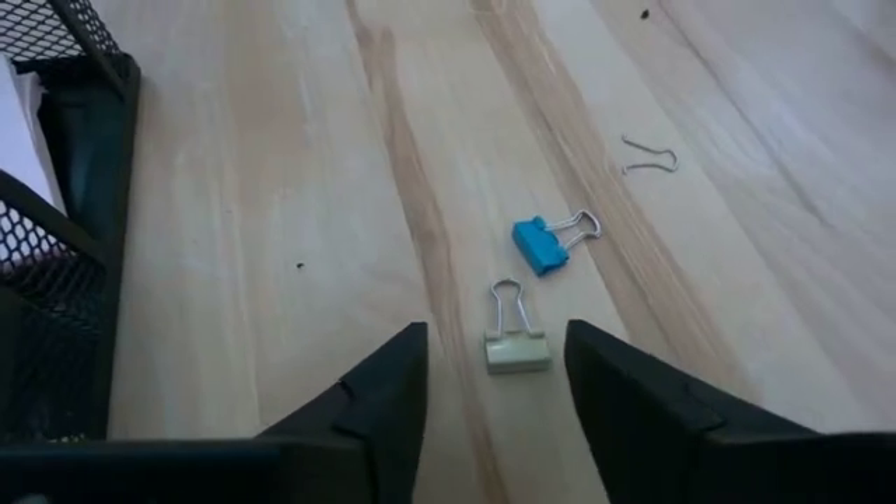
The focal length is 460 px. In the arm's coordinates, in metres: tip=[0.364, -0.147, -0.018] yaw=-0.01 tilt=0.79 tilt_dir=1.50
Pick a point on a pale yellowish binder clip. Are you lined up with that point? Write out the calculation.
Pale yellowish binder clip: pixel (517, 343)
Where the gripper would land if it went straight down: (493, 336)
Error right in the picture ≈ 0.005 m
Error up in the picture ≈ -0.003 m
Picture right, in the arm's axes = (cos(yaw), sin(yaw)) = (cos(-0.01), sin(-0.01)) = (1.000, -0.010)
Picture up, in the arm's axes = (-sin(yaw), cos(yaw)) = (0.010, 1.000)
Move = error right * picture right + error up * picture up = 0.005 * (1.000, -0.010) + (-0.003) * (0.010, 1.000) = (0.005, -0.003) m
Target = tip + move = (0.364, -0.147) + (0.005, -0.003) = (0.369, -0.150) m
Distance to move = sqrt(0.005^2 + (-0.003)^2) = 0.006 m
Lined up (within 0.02 m)? 0.006 < 0.02, so yes
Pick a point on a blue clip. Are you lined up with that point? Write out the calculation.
Blue clip: pixel (550, 241)
Where the gripper would land if it went straight down: (493, 336)
Error right in the picture ≈ 0.019 m
Error up in the picture ≈ 0.030 m
Picture right, in the arm's axes = (cos(yaw), sin(yaw)) = (cos(-0.01), sin(-0.01)) = (1.000, -0.010)
Picture up, in the arm's axes = (-sin(yaw), cos(yaw)) = (0.010, 1.000)
Move = error right * picture right + error up * picture up = 0.019 * (1.000, -0.010) + 0.030 * (0.010, 1.000) = (0.019, 0.030) m
Target = tip + move = (0.364, -0.147) + (0.019, 0.030) = (0.383, -0.117) m
Distance to move = sqrt(0.019^2 + 0.030^2) = 0.036 m
Lined up (within 0.02 m)? 0.036 >= 0.02, so no
